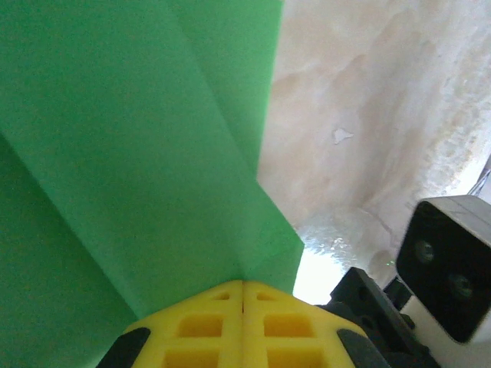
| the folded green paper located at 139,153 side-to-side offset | 0.021 m to the left |
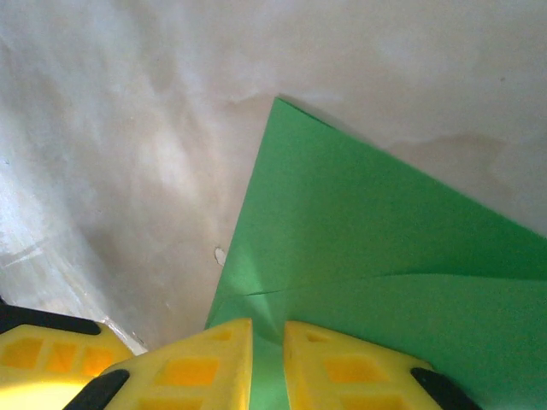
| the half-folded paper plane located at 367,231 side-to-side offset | 0.019 m to the right |
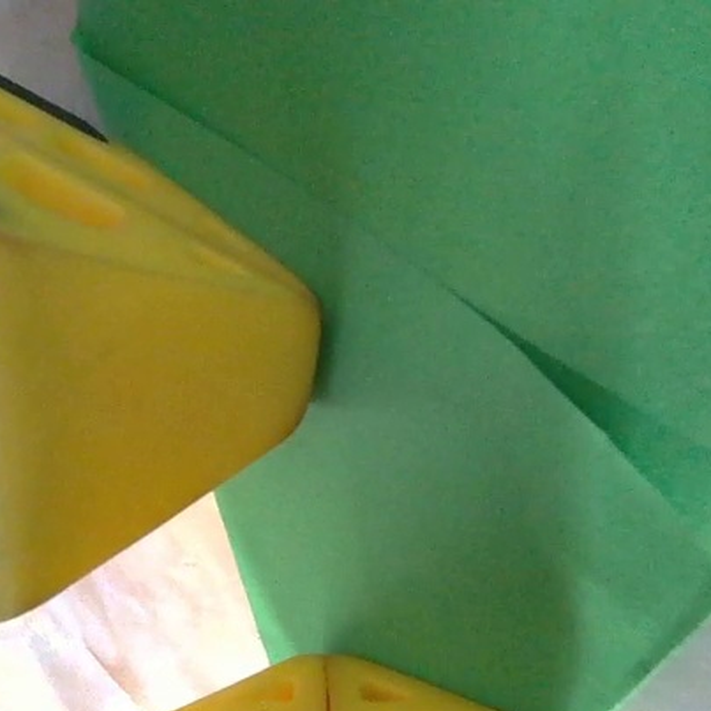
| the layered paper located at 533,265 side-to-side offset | 0.017 m to the right |
